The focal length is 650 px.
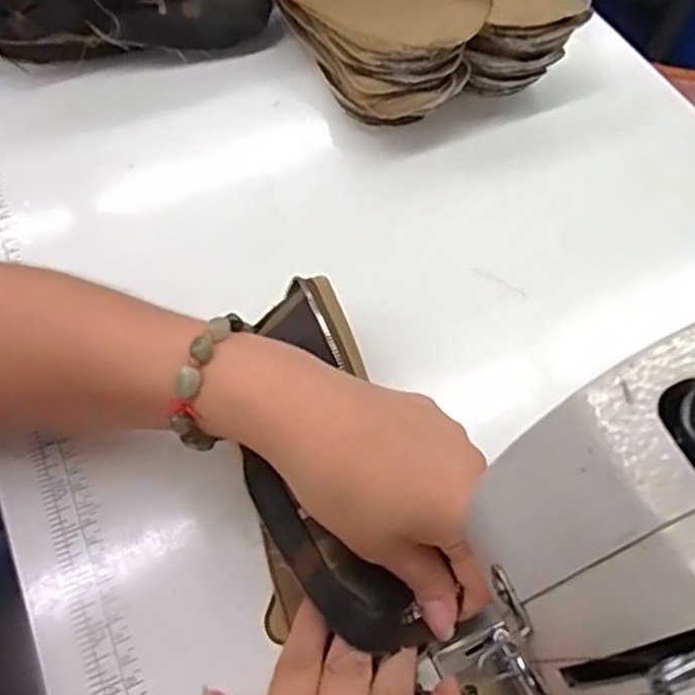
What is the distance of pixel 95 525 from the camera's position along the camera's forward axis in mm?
319

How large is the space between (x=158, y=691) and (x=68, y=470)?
0.394 feet

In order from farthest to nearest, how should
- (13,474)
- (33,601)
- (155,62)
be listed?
(155,62) → (13,474) → (33,601)

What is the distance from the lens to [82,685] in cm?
28.1

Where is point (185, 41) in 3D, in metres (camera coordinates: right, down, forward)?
(-0.125, -0.232, 0.494)

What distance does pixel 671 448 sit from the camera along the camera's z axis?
0.12 meters

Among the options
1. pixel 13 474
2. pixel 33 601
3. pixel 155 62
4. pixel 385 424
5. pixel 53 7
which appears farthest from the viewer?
pixel 155 62

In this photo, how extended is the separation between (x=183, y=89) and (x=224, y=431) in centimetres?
32.1

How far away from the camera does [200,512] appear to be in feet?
1.07

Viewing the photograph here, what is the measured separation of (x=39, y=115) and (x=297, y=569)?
377 mm

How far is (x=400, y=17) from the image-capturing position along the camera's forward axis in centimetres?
47.8

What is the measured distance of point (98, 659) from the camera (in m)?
0.29

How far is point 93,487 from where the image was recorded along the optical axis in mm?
328

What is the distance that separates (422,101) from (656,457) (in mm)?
370

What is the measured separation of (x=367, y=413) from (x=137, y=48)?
14.60 inches

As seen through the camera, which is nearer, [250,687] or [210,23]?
[250,687]

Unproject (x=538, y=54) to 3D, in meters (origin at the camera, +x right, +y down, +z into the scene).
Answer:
(0.130, -0.200, 0.459)

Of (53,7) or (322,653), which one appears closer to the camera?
(322,653)

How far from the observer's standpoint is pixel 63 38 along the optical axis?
1.520ft

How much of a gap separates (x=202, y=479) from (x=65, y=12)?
344mm

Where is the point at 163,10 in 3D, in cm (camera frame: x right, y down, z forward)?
(-13.7, -24.8, 47.9)

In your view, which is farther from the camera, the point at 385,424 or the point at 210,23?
the point at 210,23

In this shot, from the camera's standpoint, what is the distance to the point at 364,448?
25.7 cm
